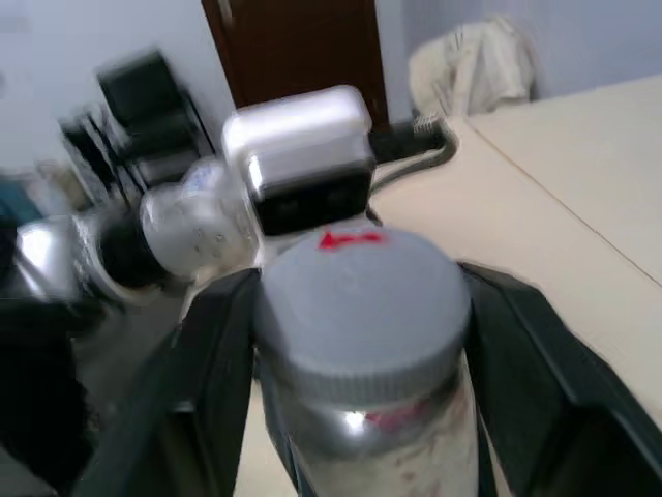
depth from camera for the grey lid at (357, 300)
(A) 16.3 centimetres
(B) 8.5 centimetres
B
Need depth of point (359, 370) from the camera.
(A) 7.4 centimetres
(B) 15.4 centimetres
A
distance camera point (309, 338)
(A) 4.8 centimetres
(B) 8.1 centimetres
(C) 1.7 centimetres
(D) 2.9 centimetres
B
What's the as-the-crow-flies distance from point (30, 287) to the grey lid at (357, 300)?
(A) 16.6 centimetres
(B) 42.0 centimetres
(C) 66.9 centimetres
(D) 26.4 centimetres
D
